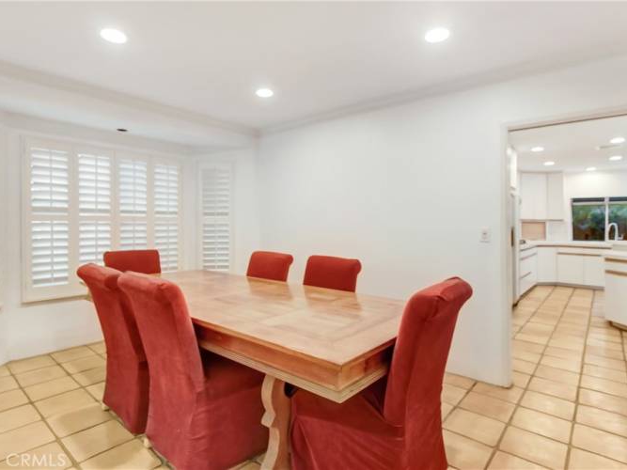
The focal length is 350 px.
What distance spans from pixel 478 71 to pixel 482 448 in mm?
2564

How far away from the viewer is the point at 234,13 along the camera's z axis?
6.44ft

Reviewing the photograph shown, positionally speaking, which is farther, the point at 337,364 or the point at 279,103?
the point at 279,103

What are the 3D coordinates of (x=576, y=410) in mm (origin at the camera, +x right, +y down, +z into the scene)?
(1772, 1181, 2382)

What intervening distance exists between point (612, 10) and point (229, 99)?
279cm

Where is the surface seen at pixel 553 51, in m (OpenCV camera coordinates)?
(1.61, -1.24, 2.38)

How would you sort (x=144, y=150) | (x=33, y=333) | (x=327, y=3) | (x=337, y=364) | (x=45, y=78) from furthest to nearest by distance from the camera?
(x=144, y=150), (x=33, y=333), (x=45, y=78), (x=327, y=3), (x=337, y=364)

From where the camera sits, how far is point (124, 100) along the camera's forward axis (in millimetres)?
3206

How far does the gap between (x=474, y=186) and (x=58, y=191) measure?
3.87m

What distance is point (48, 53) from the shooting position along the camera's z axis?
93.9 inches

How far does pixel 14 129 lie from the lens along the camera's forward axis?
3204 mm

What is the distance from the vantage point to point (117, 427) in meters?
2.19

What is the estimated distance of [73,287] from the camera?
3568 millimetres

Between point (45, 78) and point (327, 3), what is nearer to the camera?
point (327, 3)

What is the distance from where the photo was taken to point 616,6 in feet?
6.20

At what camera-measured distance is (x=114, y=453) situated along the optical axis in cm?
193

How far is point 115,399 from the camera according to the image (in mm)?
2274

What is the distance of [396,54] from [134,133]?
2.98 m

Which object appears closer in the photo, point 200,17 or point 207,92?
point 200,17

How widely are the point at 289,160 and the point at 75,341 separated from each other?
2.99m

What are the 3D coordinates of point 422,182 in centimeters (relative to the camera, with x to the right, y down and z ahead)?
(96, -46, 312)

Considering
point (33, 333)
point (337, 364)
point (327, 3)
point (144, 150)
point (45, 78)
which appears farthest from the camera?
point (144, 150)

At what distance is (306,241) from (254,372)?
2.26 m
